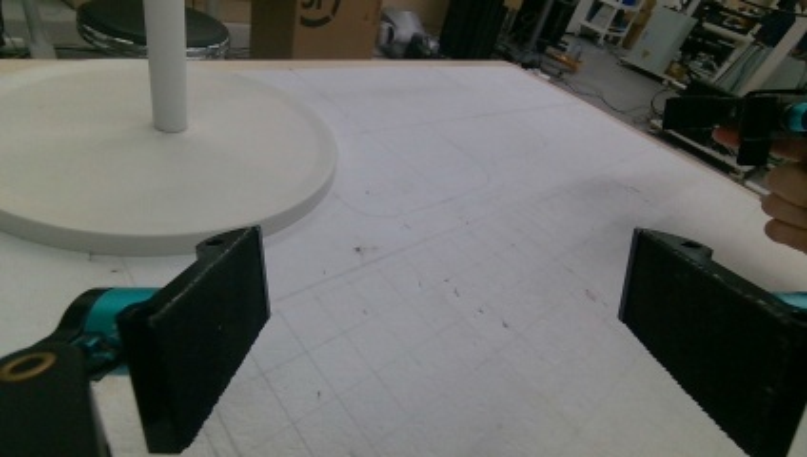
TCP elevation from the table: 8.5 cm
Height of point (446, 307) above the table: 0.0 cm
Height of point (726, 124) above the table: 9.5 cm
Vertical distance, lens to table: 15.7 cm
